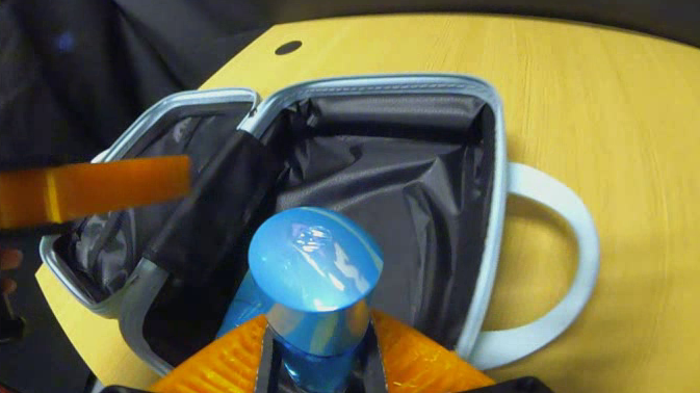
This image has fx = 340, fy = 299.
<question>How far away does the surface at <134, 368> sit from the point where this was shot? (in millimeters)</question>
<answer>Its depth is about 241 mm.</answer>
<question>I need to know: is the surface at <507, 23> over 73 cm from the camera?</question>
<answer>No.</answer>
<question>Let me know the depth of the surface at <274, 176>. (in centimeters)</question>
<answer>The depth is 32.3 cm.</answer>
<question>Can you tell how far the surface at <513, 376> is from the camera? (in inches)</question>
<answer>Maybe 7.3 in.</answer>
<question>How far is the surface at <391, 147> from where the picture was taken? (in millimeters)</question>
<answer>I'd estimate 329 mm.</answer>
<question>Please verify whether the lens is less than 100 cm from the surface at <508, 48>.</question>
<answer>Yes.</answer>
